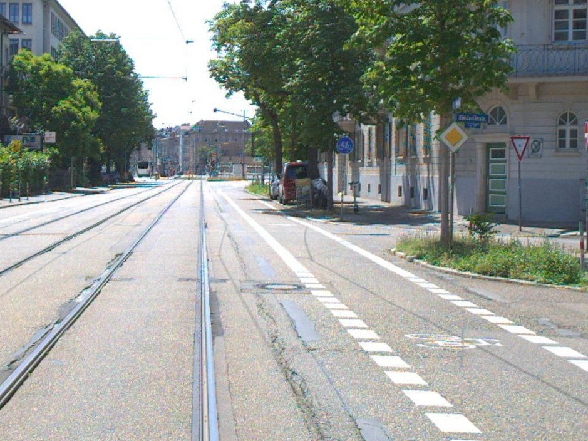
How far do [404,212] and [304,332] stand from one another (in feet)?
92.0

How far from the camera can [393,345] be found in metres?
9.40

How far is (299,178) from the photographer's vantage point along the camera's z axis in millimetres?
44076

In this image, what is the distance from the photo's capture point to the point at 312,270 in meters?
16.3

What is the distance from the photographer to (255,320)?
10.7 meters

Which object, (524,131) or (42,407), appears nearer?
(42,407)

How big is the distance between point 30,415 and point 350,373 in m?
2.66

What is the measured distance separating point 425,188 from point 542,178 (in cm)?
821

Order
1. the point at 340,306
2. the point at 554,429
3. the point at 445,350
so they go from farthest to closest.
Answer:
the point at 340,306
the point at 445,350
the point at 554,429

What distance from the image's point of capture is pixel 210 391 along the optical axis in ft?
24.0

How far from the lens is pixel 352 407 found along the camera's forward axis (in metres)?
6.93

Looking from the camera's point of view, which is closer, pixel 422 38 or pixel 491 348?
pixel 491 348

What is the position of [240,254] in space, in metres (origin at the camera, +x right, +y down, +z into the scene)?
(-1.03, 0.60, 19.22)

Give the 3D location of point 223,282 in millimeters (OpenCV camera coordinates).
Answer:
(-1030, 848, 14636)

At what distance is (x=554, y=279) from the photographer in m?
16.0

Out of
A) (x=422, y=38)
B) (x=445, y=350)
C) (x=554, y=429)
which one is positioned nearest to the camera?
(x=554, y=429)

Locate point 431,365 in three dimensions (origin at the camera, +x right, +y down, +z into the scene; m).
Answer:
(1.14, 1.14, 8.55)

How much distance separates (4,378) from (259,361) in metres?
2.13

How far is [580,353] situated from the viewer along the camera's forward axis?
9.42 meters

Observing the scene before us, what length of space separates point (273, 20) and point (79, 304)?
99.0 ft

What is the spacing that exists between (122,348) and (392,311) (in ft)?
12.6

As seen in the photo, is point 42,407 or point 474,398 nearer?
point 42,407

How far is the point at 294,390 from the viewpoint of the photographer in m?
7.40
